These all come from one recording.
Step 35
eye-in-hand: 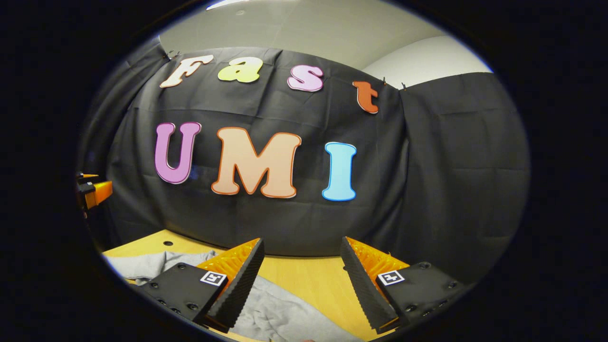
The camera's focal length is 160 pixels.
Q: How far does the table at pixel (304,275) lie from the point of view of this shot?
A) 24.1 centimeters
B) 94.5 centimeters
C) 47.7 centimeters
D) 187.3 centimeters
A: C) 47.7 centimeters
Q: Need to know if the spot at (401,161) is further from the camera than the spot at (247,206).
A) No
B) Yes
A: B) Yes
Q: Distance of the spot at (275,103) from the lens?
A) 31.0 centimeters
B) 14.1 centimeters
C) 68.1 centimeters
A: C) 68.1 centimeters
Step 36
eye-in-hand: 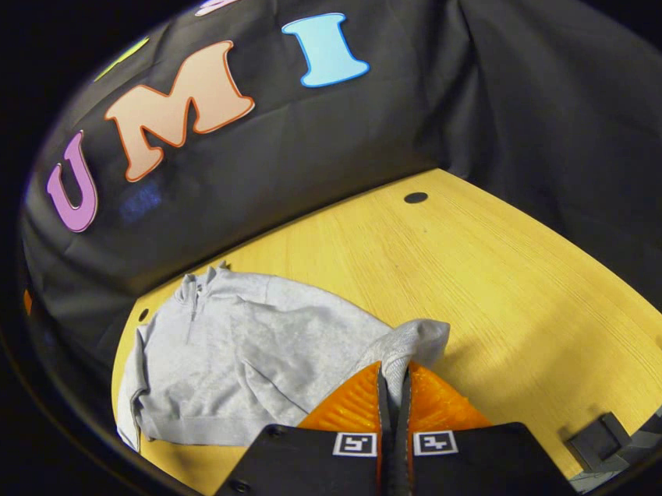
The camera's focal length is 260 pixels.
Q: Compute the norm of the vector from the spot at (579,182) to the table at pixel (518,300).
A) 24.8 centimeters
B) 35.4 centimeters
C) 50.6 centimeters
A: C) 50.6 centimeters
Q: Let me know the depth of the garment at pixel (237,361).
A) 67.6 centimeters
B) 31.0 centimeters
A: B) 31.0 centimeters
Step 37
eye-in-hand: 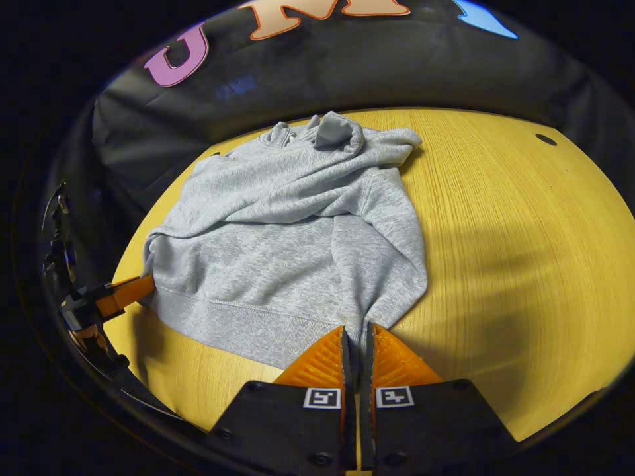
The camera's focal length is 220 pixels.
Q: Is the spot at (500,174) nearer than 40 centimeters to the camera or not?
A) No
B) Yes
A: B) Yes
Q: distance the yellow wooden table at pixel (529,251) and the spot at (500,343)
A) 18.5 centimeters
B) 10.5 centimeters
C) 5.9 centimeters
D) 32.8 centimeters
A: B) 10.5 centimeters
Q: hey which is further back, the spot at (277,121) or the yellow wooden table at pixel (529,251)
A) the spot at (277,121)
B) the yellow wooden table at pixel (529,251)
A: A) the spot at (277,121)
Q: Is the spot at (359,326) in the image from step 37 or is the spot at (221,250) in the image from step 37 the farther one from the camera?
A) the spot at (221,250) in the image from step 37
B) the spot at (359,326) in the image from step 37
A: A) the spot at (221,250) in the image from step 37
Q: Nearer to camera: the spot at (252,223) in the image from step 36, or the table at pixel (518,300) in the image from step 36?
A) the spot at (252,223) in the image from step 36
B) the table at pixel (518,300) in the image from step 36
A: B) the table at pixel (518,300) in the image from step 36
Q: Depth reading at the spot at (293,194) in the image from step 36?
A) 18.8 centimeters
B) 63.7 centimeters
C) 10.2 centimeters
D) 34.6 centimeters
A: B) 63.7 centimeters
